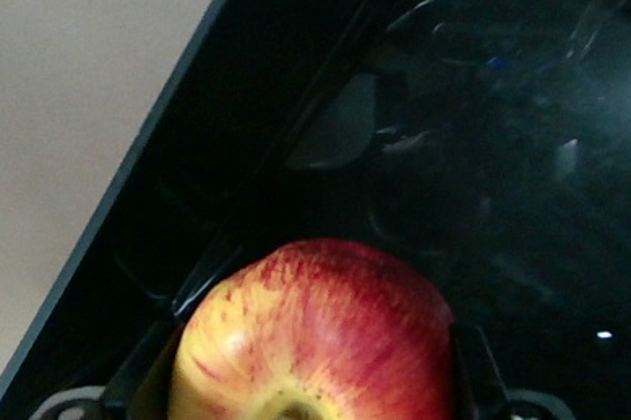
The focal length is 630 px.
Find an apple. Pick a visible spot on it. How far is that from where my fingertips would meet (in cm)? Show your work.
Where the fingertips would meet: pixel (316, 377), depth ≈ 16.4 cm
Apple: pixel (312, 393), depth ≈ 13.2 cm
Ahead = object depth − fingertip depth = 13.2 − 16.4 = -3.2 cm
Right of the fingertips ≈ 0.1 cm
Down from the fingertips ≈ -0.9 cm
Straight-line distance = √(ahead² + right² + down²) = √((-3.2)² + 0.1² + (-0.9)²) = 3.3 cm
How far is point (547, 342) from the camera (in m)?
0.246
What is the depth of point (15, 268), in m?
0.305
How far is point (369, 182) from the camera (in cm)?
25.3
